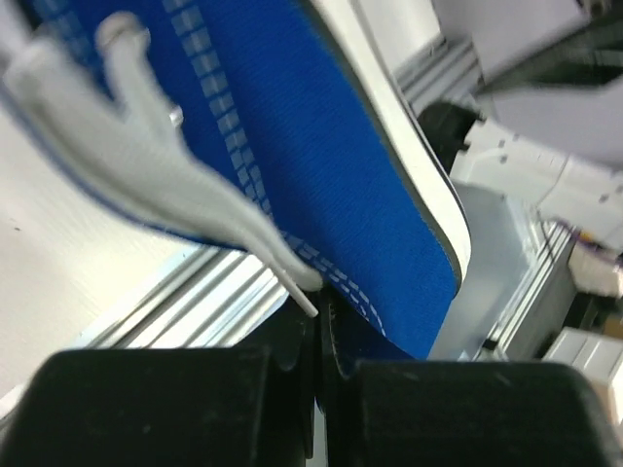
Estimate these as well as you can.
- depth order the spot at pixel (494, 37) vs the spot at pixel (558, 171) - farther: spot at pixel (494, 37)
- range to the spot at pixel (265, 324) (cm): 9.3
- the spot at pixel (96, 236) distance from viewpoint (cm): 35.8
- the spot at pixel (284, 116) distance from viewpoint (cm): 10.7
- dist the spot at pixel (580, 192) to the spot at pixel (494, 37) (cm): 39.9
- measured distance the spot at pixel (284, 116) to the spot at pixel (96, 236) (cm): 32.3
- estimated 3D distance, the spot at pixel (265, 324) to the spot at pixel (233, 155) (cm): 4.8
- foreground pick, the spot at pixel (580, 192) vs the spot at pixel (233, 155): spot at pixel (233, 155)
